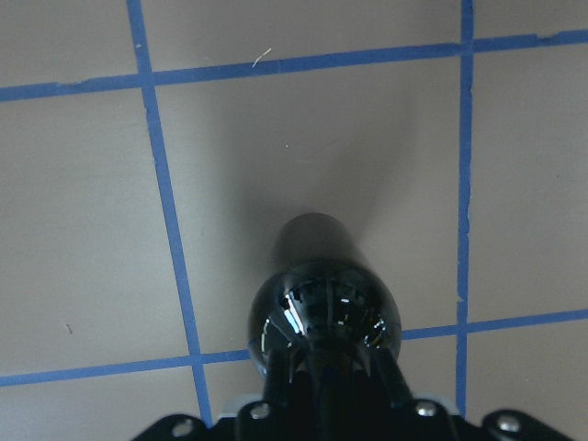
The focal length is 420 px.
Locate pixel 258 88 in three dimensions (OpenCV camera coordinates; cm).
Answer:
(-3.0, -9.8, 31.9)

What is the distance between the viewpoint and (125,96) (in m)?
0.32

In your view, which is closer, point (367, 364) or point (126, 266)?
point (367, 364)

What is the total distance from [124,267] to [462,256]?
285mm

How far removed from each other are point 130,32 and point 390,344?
0.901 ft

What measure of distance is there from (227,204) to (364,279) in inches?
6.93

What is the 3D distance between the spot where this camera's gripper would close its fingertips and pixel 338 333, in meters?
0.02

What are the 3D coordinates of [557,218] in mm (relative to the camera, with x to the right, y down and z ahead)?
(220, -1, 360)

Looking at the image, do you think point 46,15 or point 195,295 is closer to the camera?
point 46,15

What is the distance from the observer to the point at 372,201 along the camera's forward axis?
1.140 feet

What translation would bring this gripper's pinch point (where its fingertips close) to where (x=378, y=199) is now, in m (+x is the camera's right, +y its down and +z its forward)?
(0.053, -0.075, 0.187)

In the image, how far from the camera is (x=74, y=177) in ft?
1.08

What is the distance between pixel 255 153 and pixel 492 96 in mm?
189

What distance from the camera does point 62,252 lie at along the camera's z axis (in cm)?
34.6

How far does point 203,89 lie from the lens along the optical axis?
1.042 feet

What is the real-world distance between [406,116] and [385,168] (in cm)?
4.3

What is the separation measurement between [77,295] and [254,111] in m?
0.21

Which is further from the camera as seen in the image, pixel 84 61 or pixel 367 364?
pixel 84 61

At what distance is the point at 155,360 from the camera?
37.7 cm

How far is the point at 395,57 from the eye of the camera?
1.043 feet

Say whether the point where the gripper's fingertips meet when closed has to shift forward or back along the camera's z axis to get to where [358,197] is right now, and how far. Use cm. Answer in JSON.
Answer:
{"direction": "forward", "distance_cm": 18.5}

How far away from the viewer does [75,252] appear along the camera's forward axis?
34.6 centimetres

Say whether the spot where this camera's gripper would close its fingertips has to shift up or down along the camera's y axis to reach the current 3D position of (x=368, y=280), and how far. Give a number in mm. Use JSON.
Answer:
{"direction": "up", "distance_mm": 30}

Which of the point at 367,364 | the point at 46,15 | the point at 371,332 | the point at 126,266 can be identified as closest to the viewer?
the point at 367,364

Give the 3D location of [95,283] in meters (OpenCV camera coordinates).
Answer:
(-0.169, 0.053, 0.354)

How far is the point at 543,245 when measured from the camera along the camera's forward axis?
1.201 feet

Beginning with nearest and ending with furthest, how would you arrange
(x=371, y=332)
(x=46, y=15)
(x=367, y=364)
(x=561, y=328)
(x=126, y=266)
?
1. (x=367, y=364)
2. (x=371, y=332)
3. (x=46, y=15)
4. (x=126, y=266)
5. (x=561, y=328)
